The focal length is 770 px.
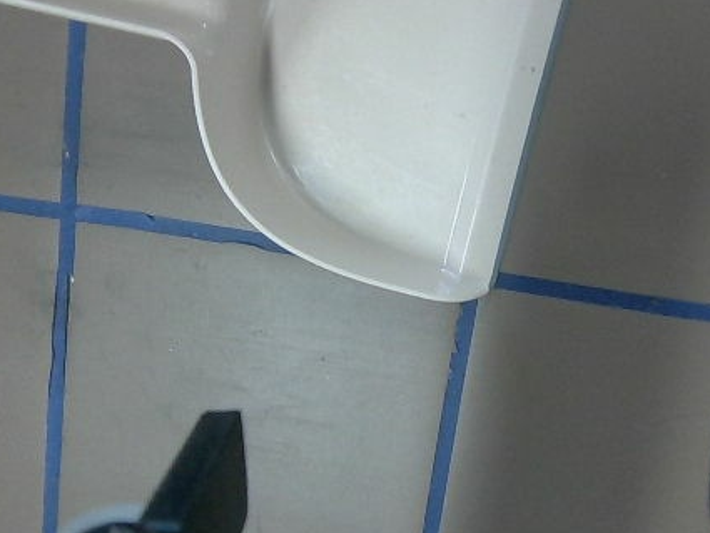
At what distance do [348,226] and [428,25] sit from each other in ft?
0.40

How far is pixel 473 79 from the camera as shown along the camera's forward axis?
0.42m

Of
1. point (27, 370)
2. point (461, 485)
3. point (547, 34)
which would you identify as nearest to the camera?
point (547, 34)

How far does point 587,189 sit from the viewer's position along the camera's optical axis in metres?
0.42

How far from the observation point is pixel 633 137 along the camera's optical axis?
41.1cm

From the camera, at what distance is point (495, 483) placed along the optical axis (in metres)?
0.45

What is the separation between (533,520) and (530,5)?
0.960 ft

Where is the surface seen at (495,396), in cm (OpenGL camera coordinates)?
(8.1, -7.5, -44.0)

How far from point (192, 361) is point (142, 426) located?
5.1 centimetres

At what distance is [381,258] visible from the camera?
1.449 feet

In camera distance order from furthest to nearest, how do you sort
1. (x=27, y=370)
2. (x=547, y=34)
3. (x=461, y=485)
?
(x=27, y=370)
(x=461, y=485)
(x=547, y=34)

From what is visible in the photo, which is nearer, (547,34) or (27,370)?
(547,34)

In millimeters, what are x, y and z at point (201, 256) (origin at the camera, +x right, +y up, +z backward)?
(-88, 6, -456)

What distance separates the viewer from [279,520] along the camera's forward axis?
1.533 feet

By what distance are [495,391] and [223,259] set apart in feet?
0.57

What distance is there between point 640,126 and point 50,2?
0.33 m

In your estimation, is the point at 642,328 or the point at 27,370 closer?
the point at 642,328

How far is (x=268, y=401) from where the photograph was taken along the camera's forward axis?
1.509ft

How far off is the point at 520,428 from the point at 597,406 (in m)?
0.04

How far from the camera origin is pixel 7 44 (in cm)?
45.7

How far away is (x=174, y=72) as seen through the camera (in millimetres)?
446

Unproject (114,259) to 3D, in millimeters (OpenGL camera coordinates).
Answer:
(-140, 4, -463)
